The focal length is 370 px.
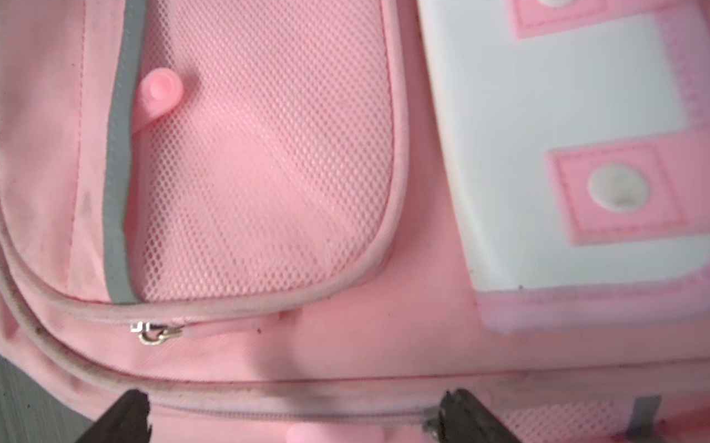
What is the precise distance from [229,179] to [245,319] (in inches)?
1.59

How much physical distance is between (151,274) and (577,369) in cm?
12.5

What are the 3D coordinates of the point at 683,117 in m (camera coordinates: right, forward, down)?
(0.080, 0.104, -0.025)

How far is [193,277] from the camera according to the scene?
0.360 feet

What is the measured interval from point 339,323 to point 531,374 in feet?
0.176

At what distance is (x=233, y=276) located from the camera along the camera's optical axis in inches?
4.28

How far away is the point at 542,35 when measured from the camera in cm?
10.8

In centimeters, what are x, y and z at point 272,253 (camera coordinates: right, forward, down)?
(-2.5, 10.9, 0.9)

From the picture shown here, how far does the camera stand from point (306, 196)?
0.353 ft

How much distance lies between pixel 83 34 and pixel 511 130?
14.7 centimetres

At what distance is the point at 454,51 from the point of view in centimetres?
11.0

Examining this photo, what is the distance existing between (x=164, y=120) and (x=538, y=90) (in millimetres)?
113

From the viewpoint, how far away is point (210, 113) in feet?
0.368

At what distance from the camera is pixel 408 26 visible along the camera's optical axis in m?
0.114

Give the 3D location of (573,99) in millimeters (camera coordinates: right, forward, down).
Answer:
(57, 106, -31)

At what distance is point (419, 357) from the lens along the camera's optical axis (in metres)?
0.114

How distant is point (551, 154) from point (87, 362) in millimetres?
155

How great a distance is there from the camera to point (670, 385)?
11.0 centimetres
